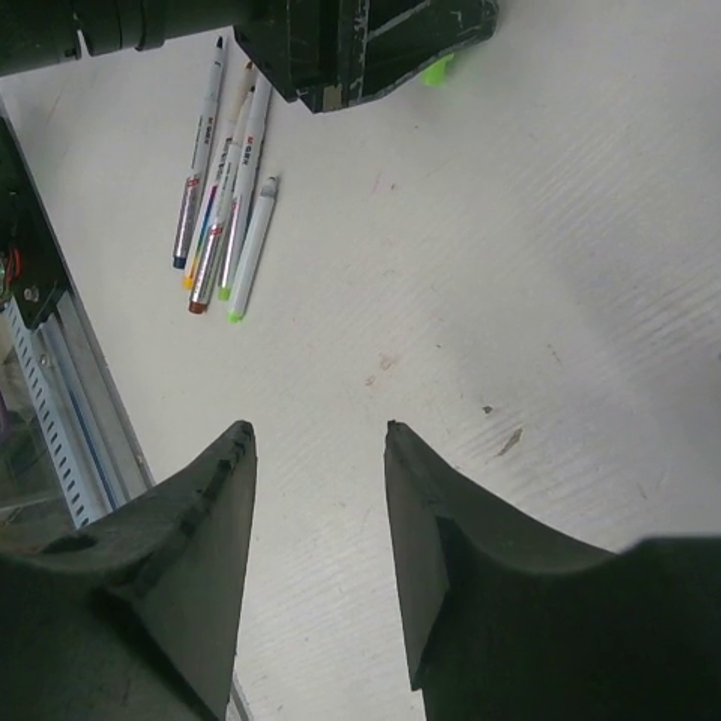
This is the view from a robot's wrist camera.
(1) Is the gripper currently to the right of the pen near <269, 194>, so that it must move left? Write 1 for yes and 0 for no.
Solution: 1
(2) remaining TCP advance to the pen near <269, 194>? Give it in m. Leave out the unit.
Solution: 0.188
